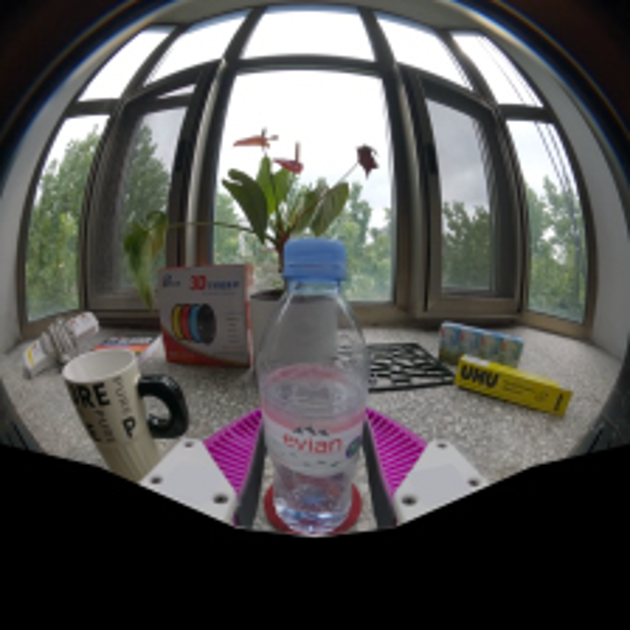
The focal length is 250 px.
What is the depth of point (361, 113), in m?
0.68
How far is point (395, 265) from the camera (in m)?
0.81
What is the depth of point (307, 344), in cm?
11.0
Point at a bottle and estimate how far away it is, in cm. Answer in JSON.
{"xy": [313, 361], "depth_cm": 10.9}
